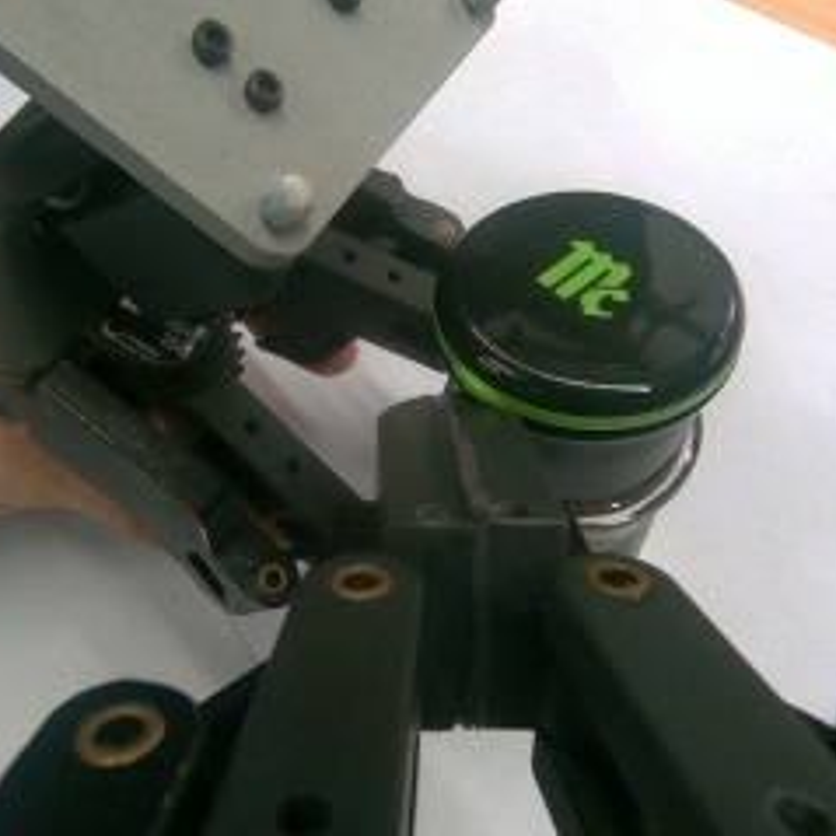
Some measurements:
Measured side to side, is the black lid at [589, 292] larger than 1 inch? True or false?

True.

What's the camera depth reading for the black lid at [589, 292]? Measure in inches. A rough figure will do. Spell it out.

Four inches.

